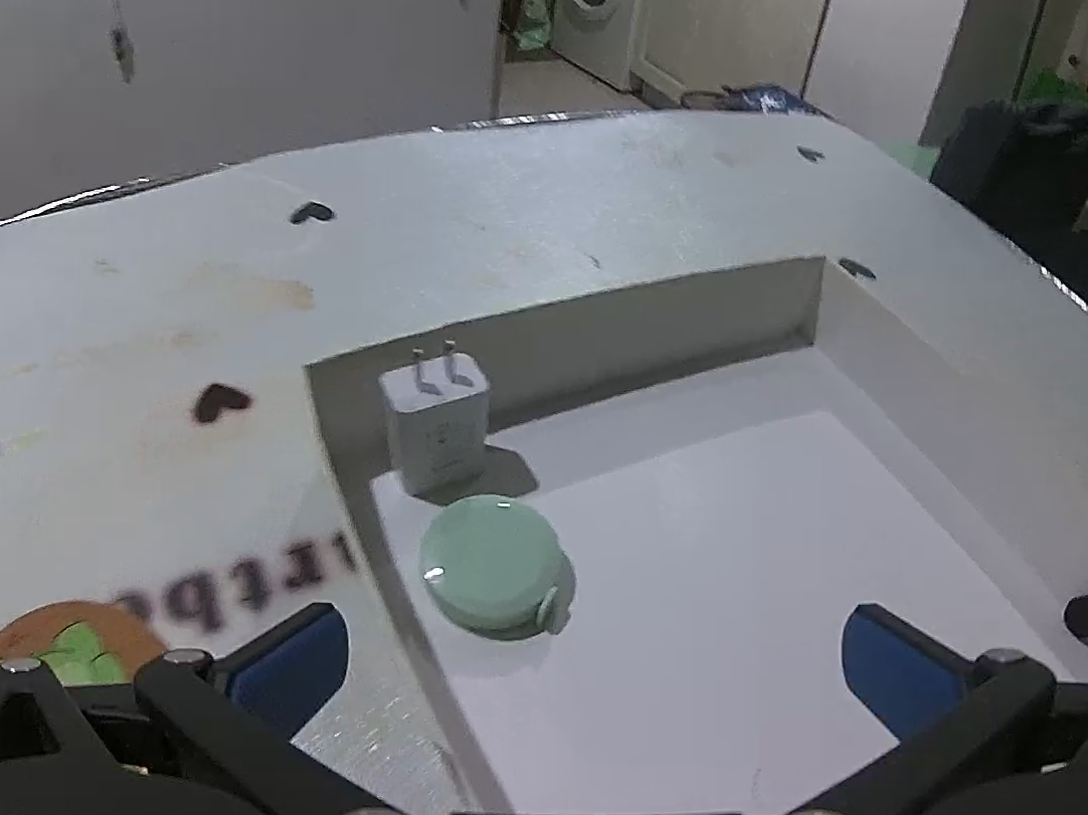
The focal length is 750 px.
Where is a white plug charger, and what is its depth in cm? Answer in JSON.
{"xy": [435, 431], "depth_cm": 27.1}
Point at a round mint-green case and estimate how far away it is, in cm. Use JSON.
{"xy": [495, 572], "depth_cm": 25.3}
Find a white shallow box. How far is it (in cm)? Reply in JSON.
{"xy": [797, 496], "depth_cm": 31.7}
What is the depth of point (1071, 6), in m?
1.449
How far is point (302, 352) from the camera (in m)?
0.341
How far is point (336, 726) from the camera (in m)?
0.220
